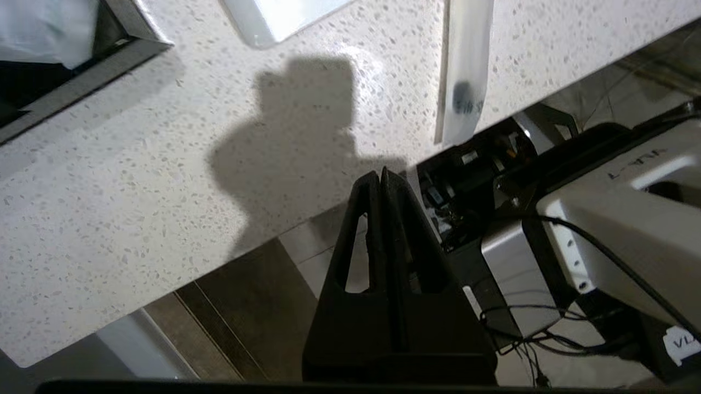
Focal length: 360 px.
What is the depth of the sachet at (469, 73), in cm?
28.2
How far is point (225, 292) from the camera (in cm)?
78.3
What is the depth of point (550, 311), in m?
0.420
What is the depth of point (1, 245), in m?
0.283
